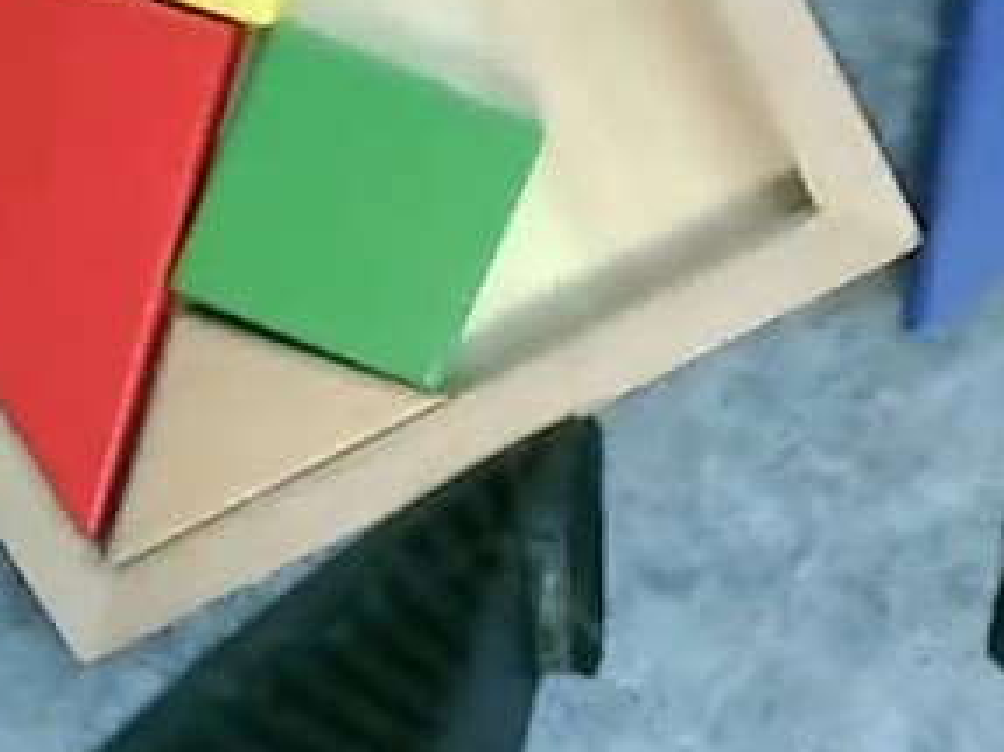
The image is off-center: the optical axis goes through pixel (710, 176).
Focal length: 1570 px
Input: How is the red triangle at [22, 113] positioned relative to the camera? Give its x, y, z in mm, where the axes are x right, y down, z forward.
Output: (-82, -8, 188)
Input: Assuming the axes x right, y down, z forward, what is the location of the green square in mm relative to the camera?
Output: (-42, 1, 191)
